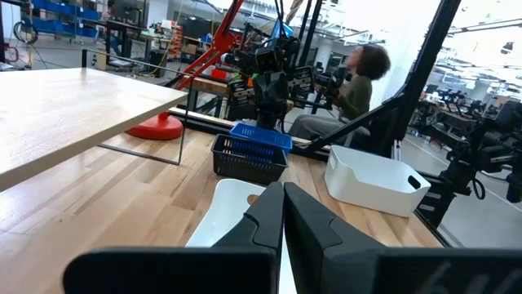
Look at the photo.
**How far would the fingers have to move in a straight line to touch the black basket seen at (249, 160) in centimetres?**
The black basket seen at (249, 160) is 42.4 cm away.

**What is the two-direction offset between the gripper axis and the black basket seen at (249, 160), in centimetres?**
Aligning the claw with the black basket seen at (249, 160) in the gripper's own frame takes 3.9 cm to the left and 14.8 cm down.

